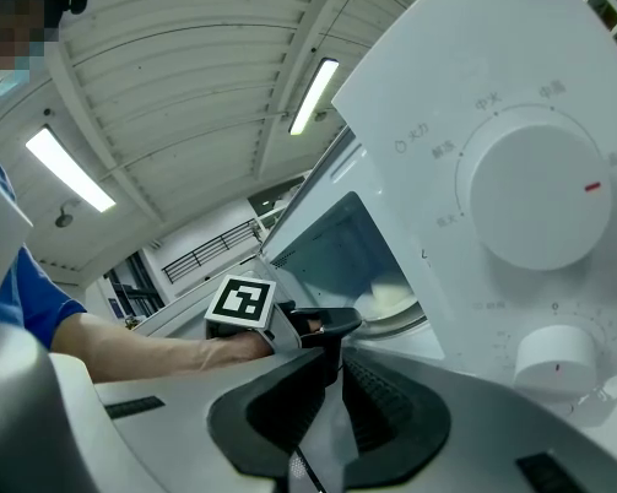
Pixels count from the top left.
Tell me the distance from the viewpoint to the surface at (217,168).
Approx. 280.1 cm
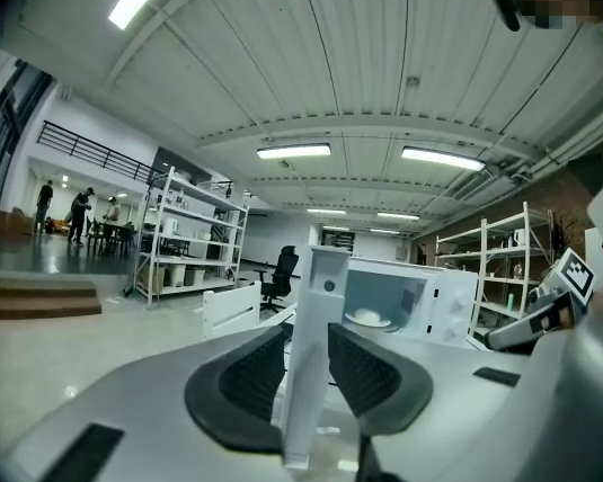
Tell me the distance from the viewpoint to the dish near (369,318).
Approx. 48.8 cm
